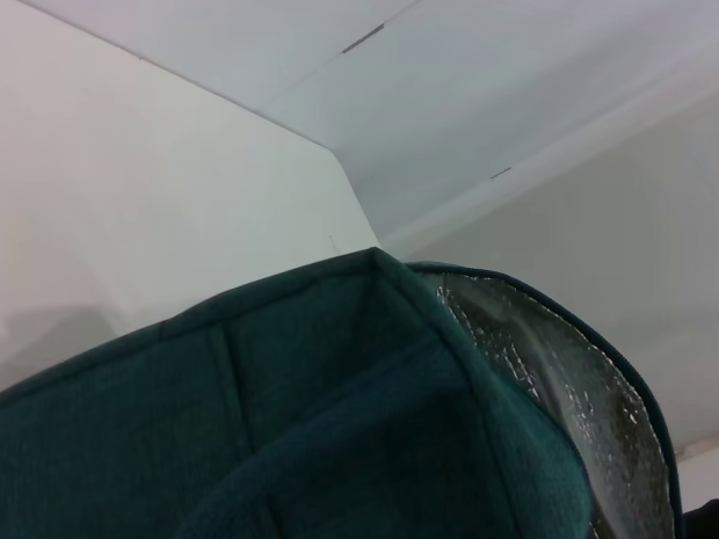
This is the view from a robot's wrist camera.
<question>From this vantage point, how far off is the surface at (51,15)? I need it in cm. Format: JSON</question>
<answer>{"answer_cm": 42.7}</answer>
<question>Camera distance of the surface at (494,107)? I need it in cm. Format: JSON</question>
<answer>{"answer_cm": 90.7}</answer>
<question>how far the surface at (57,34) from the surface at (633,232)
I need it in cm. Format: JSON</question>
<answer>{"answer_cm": 125.0}</answer>
